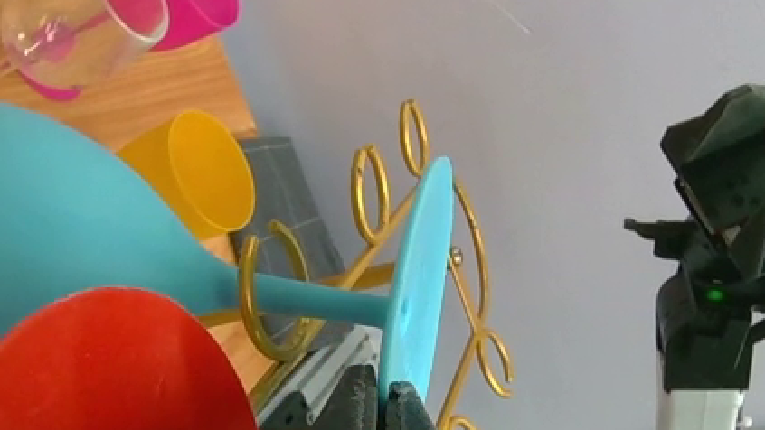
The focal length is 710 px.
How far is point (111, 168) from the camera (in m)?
0.171
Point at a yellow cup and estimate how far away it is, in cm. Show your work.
Position in the image: (194, 150)
Endpoints: (158, 126), (247, 222)
Apparent size = sqrt((247 - 158)^2 + (222 - 126)^2) = 131 px
True size: about 8.6 cm
Distance = focal length * true size / apparent size = 710 * 8.6 / 131 = 46.6 cm
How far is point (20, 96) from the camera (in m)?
0.543
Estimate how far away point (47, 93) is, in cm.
56.4
